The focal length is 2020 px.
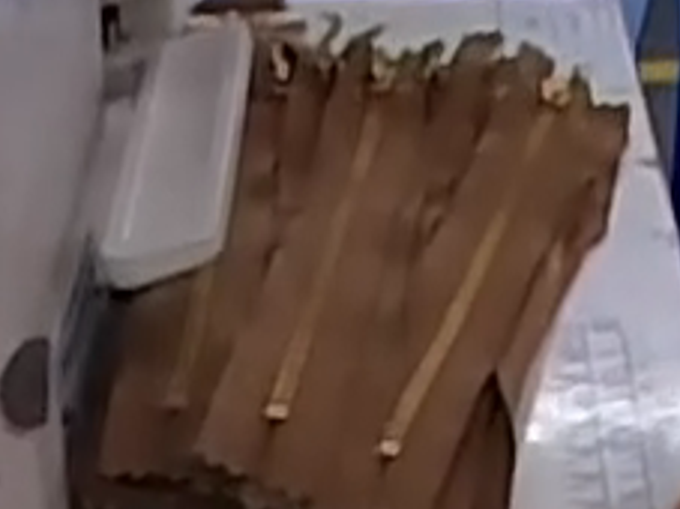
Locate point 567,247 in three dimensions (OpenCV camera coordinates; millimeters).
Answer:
(57, -2, 519)

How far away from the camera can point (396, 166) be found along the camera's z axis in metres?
0.52

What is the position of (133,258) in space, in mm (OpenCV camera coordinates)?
(-40, 1, 389)

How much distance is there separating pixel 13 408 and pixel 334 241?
0.435 ft

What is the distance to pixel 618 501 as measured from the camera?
0.43 m

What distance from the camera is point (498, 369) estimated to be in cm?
46.0

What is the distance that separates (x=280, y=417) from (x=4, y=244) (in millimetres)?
78

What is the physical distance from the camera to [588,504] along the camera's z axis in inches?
16.86

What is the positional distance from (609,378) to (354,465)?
0.257 ft

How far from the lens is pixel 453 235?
0.50 metres

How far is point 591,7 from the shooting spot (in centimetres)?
68.0

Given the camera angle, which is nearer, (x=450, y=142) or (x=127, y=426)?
(x=127, y=426)

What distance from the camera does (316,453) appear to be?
1.346ft

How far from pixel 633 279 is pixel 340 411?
0.369 feet

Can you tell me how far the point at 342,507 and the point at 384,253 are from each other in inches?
3.83

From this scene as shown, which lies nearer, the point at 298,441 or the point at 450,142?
the point at 298,441

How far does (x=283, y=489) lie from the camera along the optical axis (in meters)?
0.40

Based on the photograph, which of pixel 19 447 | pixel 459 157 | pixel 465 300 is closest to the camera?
pixel 19 447

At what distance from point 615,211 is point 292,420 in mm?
152

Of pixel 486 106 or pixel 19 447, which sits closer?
pixel 19 447

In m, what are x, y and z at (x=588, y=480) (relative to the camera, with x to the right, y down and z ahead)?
(0.053, 0.048, 0.435)

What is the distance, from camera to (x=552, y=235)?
20.49 inches

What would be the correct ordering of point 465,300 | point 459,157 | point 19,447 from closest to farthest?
point 19,447 → point 465,300 → point 459,157
